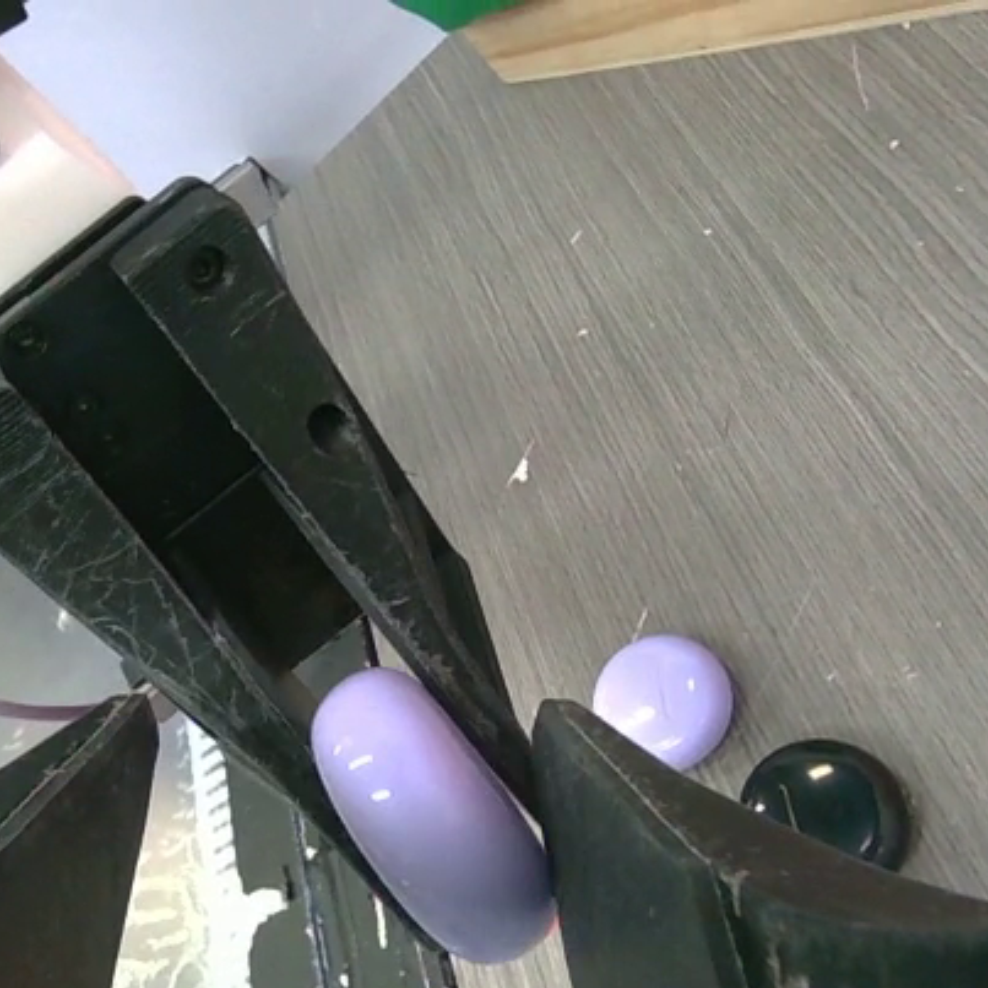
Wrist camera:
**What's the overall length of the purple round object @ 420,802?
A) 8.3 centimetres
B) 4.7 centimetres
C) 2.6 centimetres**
B) 4.7 centimetres

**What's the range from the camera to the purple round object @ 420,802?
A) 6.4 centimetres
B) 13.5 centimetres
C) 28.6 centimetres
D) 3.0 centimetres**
B) 13.5 centimetres

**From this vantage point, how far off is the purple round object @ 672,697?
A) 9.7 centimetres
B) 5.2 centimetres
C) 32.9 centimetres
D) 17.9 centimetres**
C) 32.9 centimetres

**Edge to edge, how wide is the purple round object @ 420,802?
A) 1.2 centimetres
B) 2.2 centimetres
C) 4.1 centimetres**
B) 2.2 centimetres

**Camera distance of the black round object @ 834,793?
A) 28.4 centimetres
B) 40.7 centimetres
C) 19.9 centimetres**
A) 28.4 centimetres

